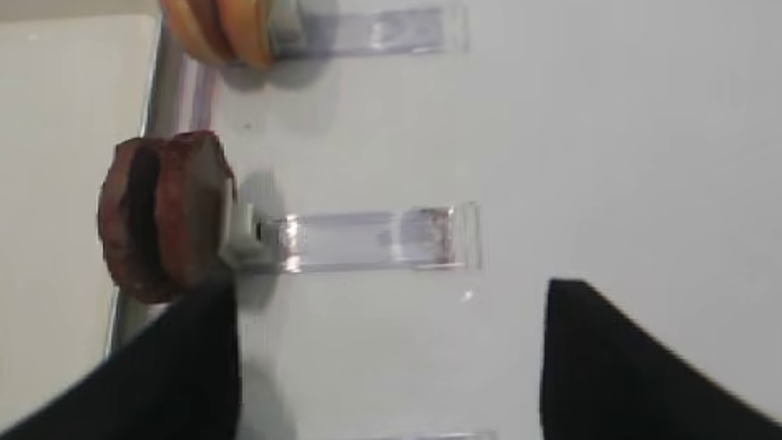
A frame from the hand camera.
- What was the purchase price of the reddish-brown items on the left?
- Cannot be determined from the photo.
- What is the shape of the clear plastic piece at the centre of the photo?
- It is a long, narrow rectangular strip.
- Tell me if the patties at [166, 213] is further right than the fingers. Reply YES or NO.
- NO
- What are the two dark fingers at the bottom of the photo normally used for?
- Grasping and holding objects.
